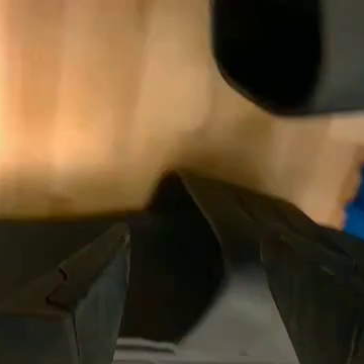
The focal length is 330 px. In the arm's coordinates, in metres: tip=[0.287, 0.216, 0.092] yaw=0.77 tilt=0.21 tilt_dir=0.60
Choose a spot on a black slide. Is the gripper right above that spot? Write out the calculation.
Black slide: at (189, 219)
Spot straight below the gripper: (158, 154)
Error right in the picture ~ 0.015 m
Error up in the picture ~ -0.033 m
Picture right, in the arm's axes = (cos(yaw), sin(yaw)) = (cos(0.77), sin(0.77)) = (0.718, 0.696)
Picture up, in the arm's axes = (-sin(yaw), cos(yaw)) = (-0.696, 0.718)
Move = error right * picture right + error up * picture up = 0.015 * (0.718, 0.696) + (-0.033) * (-0.696, 0.718) = (0.034, -0.013) m
Target = tip + move = (0.287, 0.216) + (0.034, -0.013) = (0.321, 0.203) m
Length of the move = sqrt(0.034**2 + (-0.013)**2) = 0.036 m
Lined up (within 0.02 m)? 0.036 >= 0.02, so no
